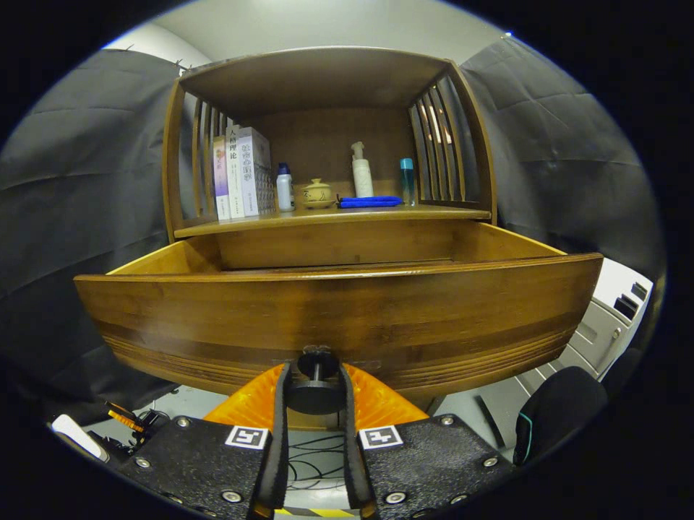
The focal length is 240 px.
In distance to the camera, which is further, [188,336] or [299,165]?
[299,165]

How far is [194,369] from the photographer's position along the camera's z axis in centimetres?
15.5

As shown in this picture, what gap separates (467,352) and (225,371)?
0.193 metres

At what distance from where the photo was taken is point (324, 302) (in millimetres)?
136

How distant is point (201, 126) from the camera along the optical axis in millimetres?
396

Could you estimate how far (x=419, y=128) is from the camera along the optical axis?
22.39 inches

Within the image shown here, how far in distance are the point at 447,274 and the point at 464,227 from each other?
32.0cm

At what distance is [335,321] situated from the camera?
0.140 meters

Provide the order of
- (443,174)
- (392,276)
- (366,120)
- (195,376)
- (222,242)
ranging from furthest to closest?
(366,120) > (443,174) > (222,242) > (195,376) > (392,276)

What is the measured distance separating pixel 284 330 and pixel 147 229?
1.009 m

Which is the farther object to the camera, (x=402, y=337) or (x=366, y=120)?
(x=366, y=120)

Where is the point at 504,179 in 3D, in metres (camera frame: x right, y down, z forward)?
(0.792, -0.454, 0.906)

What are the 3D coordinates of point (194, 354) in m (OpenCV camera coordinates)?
(-0.123, 0.089, 0.150)

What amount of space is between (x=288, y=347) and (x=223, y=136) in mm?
563

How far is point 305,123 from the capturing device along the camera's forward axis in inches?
23.51

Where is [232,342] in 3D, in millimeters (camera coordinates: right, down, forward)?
(-80, 68, 145)

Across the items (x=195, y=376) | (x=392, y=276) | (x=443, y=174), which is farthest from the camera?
(x=443, y=174)

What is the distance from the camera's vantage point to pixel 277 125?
0.592m

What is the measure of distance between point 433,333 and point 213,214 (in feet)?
1.723

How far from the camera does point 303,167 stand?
2.112ft

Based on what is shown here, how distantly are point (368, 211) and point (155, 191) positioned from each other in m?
0.962

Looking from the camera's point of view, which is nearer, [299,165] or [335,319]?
[335,319]

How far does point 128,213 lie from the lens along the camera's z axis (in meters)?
0.648
